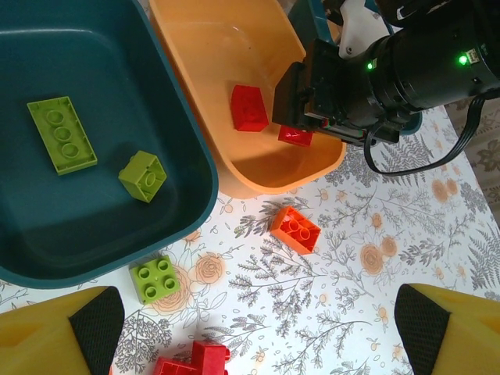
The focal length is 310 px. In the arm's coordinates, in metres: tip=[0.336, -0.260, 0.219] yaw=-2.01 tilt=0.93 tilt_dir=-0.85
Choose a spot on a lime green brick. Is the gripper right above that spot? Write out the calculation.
Lime green brick: at (155, 279)
Spot straight below the gripper: (151, 304)
Error right in the image ≈ 0.001 m
Error up in the image ≈ 0.019 m
Image right, in the arm's axes = (cos(yaw), sin(yaw)) = (cos(-2.01), sin(-2.01)) = (-0.425, -0.905)
Image up, in the arm's axes = (-sin(yaw), cos(yaw)) = (0.905, -0.425)
Move = error right × image right + error up × image up = 0.001 × (-0.425, -0.905) + 0.019 × (0.905, -0.425) = (0.017, -0.009) m
Target = tip + move = (0.336, -0.260) + (0.017, -0.009) = (0.353, -0.269) m
Length of the move = √(0.017² + (-0.009)²) = 0.019 m
Lined up (within 0.02 m)? 0.019 < 0.02, so yes
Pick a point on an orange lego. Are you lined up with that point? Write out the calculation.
Orange lego: at (292, 228)
Spot straight below the gripper: (151, 304)
Error right in the image ≈ 0.141 m
Error up in the image ≈ 0.078 m
Image right, in the arm's axes = (cos(yaw), sin(yaw)) = (cos(-2.01), sin(-2.01)) = (-0.425, -0.905)
Image up, in the arm's axes = (-sin(yaw), cos(yaw)) = (0.905, -0.425)
Move = error right × image right + error up × image up = 0.141 × (-0.425, -0.905) + 0.078 × (0.905, -0.425) = (0.011, -0.161) m
Target = tip + move = (0.336, -0.260) + (0.011, -0.161) = (0.347, -0.421) m
Length of the move = √(0.011² + (-0.161)²) = 0.161 m
Lined up (within 0.02 m)? 0.161 ≥ 0.02, so no
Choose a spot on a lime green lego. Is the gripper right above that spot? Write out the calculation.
Lime green lego: at (72, 154)
Spot straight below the gripper: (151, 304)
Error right in the image ≈ -0.077 m
Error up in the image ≈ 0.117 m
Image right, in the arm's axes = (cos(yaw), sin(yaw)) = (cos(-2.01), sin(-2.01)) = (-0.425, -0.905)
Image up, in the arm's axes = (-sin(yaw), cos(yaw)) = (0.905, -0.425)
Move = error right × image right + error up × image up = -0.077 × (-0.425, -0.905) + 0.117 × (0.905, -0.425) = (0.139, 0.020) m
Target = tip + move = (0.336, -0.260) + (0.139, 0.020) = (0.475, -0.240) m
Length of the move = √(0.139² + 0.020²) = 0.140 m
Lined up (within 0.02 m)? 0.140 ≥ 0.02, so no
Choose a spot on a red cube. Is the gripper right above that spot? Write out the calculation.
Red cube: at (248, 113)
Spot straight below the gripper: (151, 304)
Error right in the image ≈ 0.081 m
Error up in the image ≈ 0.197 m
Image right, in the arm's axes = (cos(yaw), sin(yaw)) = (cos(-2.01), sin(-2.01)) = (-0.425, -0.905)
Image up, in the arm's axes = (-sin(yaw), cos(yaw)) = (0.905, -0.425)
Move = error right × image right + error up × image up = 0.081 × (-0.425, -0.905) + 0.197 × (0.905, -0.425) = (0.144, -0.157) m
Target = tip + move = (0.336, -0.260) + (0.144, -0.157) = (0.480, -0.417) m
Length of the move = √(0.144² + (-0.157)²) = 0.213 m
Lined up (within 0.02 m)? 0.213 ≥ 0.02, so no
